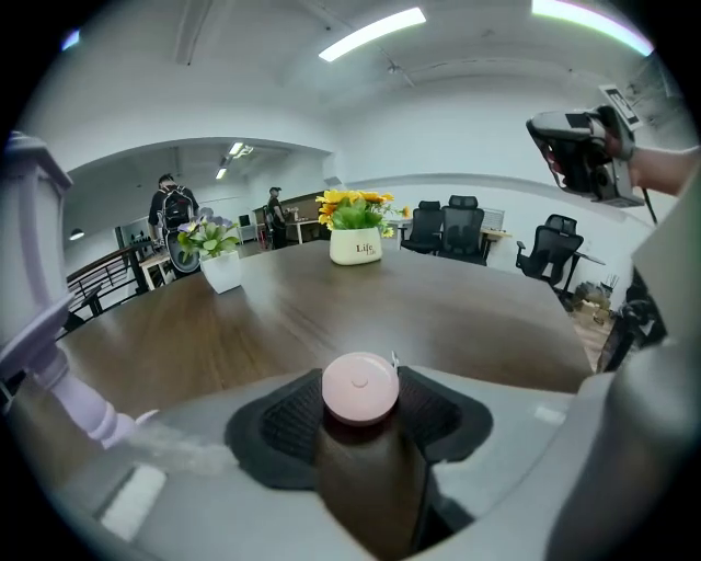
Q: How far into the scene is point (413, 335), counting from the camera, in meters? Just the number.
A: 0.16
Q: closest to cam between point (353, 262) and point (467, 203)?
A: point (353, 262)
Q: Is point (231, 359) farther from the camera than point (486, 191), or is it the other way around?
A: point (486, 191)
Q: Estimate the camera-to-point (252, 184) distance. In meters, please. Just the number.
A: 4.87
